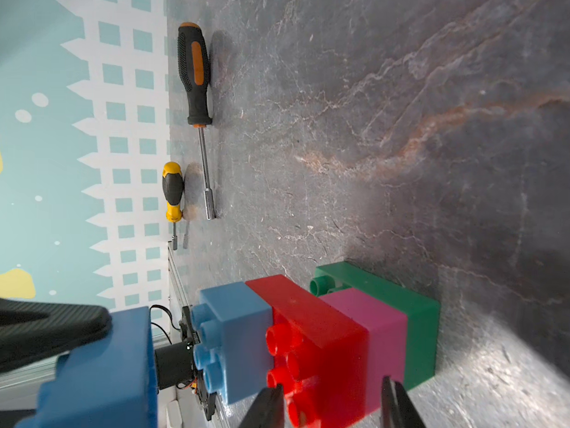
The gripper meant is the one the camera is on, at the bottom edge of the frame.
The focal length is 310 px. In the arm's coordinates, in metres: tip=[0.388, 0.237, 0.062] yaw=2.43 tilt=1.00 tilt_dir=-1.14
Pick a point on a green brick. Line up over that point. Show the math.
Green brick: at (337, 276)
Going straight down, the gripper lands at: (445, 365)
Offset right in the picture ~ -0.050 m
Offset up in the picture ~ 0.027 m
Picture right, in the arm's axes = (cos(yaw), sin(yaw)) = (cos(2.43), sin(2.43)) = (-0.757, 0.653)
Picture up, in the arm's axes = (-sin(yaw), cos(yaw)) = (-0.653, -0.757)
Move = offset right * picture right + offset up * picture up = -0.050 * (-0.757, 0.653) + 0.027 * (-0.653, -0.757) = (0.020, -0.053) m
Goal = tip + move = (0.388, 0.237) + (0.020, -0.053) = (0.408, 0.184) m
Distance to move = sqrt(0.020**2 + (-0.053)**2) = 0.057 m
Lined up before moving (within 0.02 m)? 0.057 >= 0.02, so no
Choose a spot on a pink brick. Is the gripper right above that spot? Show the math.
Pink brick: at (383, 321)
Going straight down, the gripper lands at: (445, 365)
Offset right in the picture ~ -0.005 m
Offset up in the picture ~ 0.022 m
Picture right, in the arm's axes = (cos(yaw), sin(yaw)) = (cos(2.43), sin(2.43)) = (-0.757, 0.653)
Picture up, in the arm's axes = (-sin(yaw), cos(yaw)) = (-0.653, -0.757)
Move = offset right * picture right + offset up * picture up = -0.005 * (-0.757, 0.653) + 0.022 * (-0.653, -0.757) = (-0.011, -0.020) m
Goal = tip + move = (0.388, 0.237) + (-0.011, -0.020) = (0.377, 0.217) m
Distance to move = sqrt((-0.011)**2 + (-0.020)**2) = 0.023 m
Lined up (within 0.02 m)? 0.023 >= 0.02, so no
